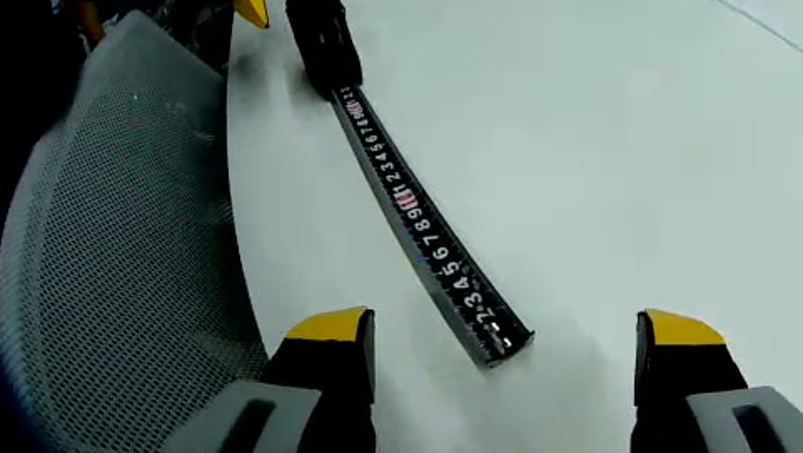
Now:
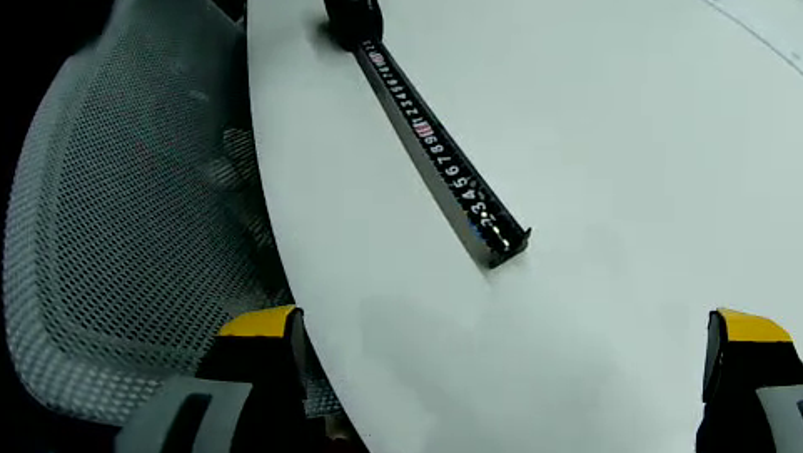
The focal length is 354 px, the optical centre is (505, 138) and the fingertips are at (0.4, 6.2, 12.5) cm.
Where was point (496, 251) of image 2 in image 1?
[494, 349]
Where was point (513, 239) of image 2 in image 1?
[515, 339]
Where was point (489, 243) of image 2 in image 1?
[487, 345]
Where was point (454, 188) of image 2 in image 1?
[444, 276]
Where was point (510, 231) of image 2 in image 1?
[511, 329]
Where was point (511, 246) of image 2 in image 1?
[513, 346]
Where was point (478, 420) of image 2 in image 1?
out of view
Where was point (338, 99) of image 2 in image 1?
[315, 153]
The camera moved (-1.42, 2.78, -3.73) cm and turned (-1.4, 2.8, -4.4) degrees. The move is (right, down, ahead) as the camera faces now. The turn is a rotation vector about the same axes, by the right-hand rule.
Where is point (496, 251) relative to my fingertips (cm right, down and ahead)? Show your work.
In image 1: (494, 349)
Lens distortion: too large to triangulate
Depth ≈ 18.2 cm
Right of the camera ≈ -0.5 cm
Down from the camera ≈ 6.0 cm
From the fingertips = (right, down, depth) − fingertips = (-0.5, 6.0, 18.2) − (0.4, 6.2, 12.5) = (-0.9, -0.2, 5.7) cm
Between the fingers? no
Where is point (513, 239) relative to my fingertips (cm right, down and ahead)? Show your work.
In image 1: (515, 339)
Lens distortion: too large to triangulate
Depth ≈ 18.5 cm
Right of the camera ≈ 0.4 cm
Down from the camera ≈ 5.5 cm
From the fingertips = (right, down, depth) − fingertips = (0.4, 5.5, 18.5) − (0.4, 6.2, 12.5) = (0.0, -0.7, 6.0) cm
Between the fingers? no
